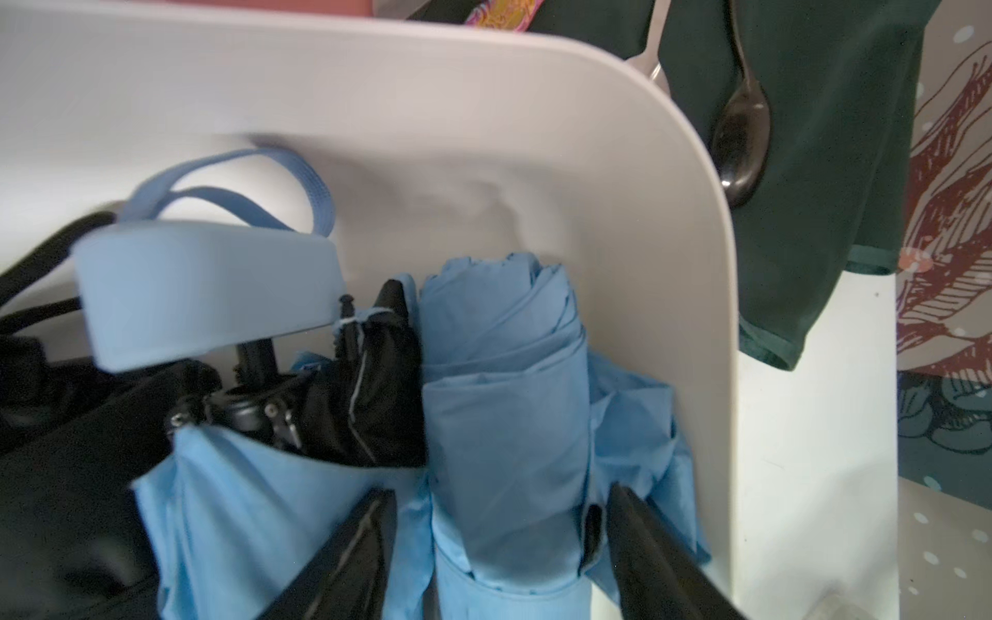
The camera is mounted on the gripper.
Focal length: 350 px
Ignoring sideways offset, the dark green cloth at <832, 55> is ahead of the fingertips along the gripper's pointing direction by 16 cm.
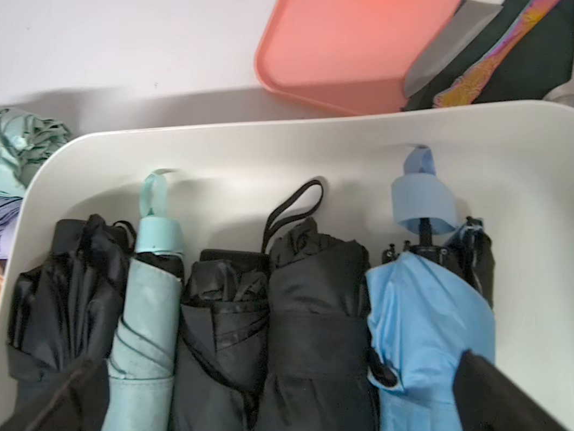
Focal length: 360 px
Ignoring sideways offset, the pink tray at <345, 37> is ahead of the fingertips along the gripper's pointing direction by 28 cm.
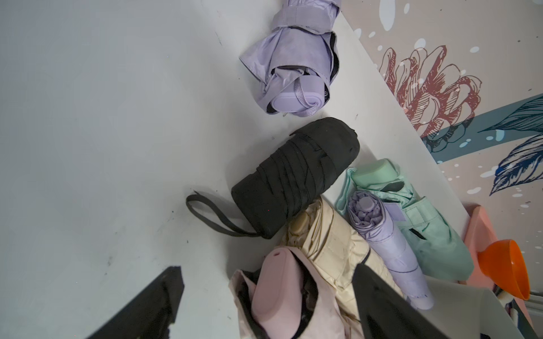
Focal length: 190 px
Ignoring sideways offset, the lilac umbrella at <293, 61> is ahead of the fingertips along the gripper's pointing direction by 15 cm.
